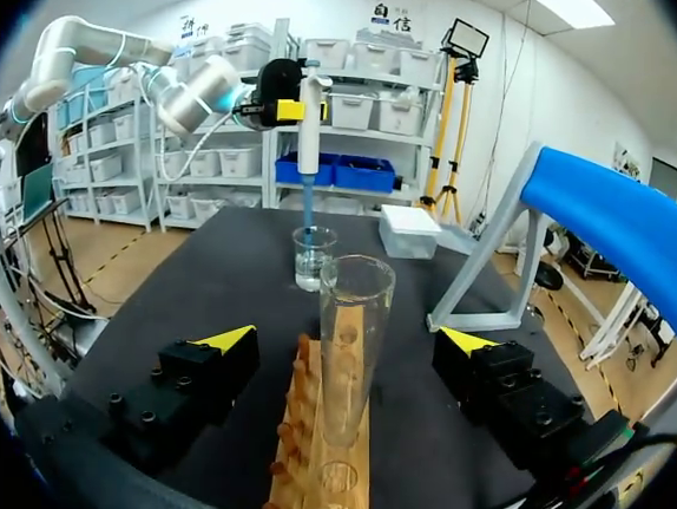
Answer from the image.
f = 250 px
What distance is the point at <308, 430> from the camera at? Answer: approx. 0.18 metres
Who is nearer to the camera, the point at <453, 426> or the point at <218, 321>? Answer: the point at <453, 426>
Less than 1 metre from the camera: is that where the point at <520, 236> is? Write 1 for yes and 0 for no. Answer: 0
